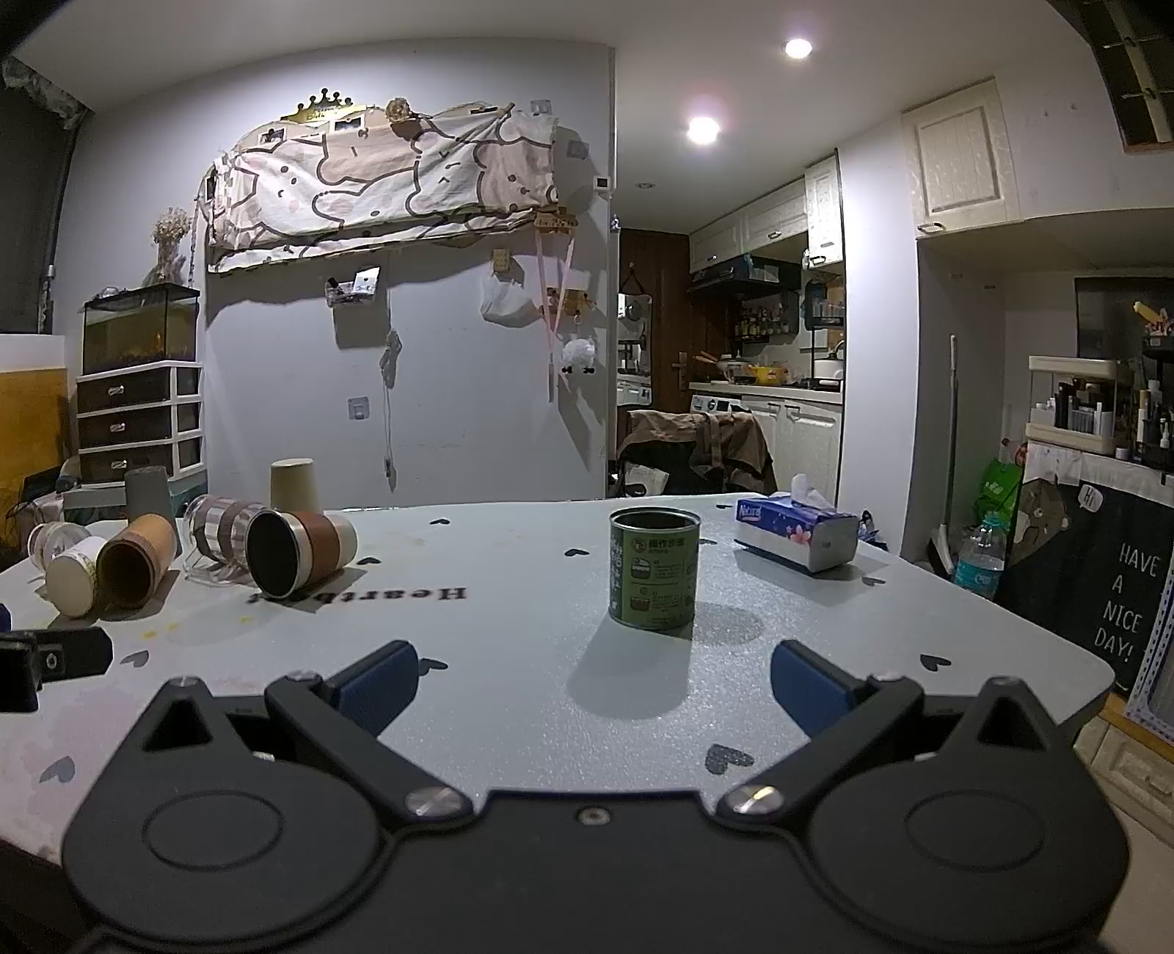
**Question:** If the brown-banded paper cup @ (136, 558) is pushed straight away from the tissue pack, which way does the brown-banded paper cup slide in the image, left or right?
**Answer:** Left

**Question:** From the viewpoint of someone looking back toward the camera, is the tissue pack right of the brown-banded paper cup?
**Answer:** No

